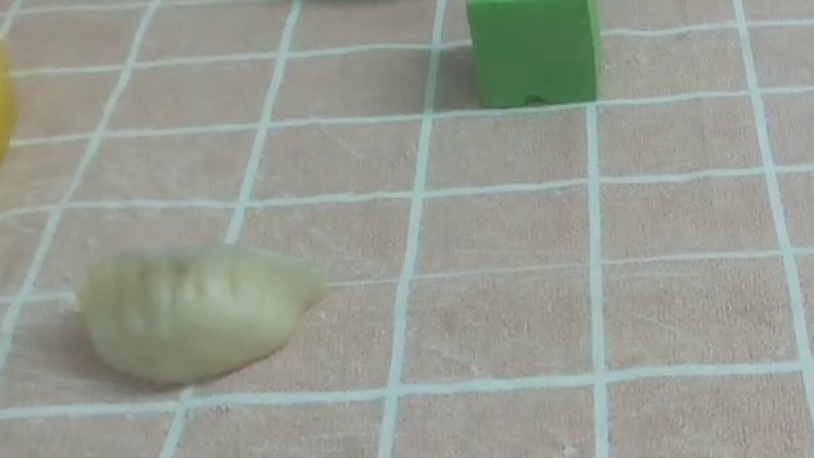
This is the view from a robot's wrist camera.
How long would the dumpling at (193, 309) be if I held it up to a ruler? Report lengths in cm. 5.4cm
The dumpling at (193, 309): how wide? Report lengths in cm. 3.2cm
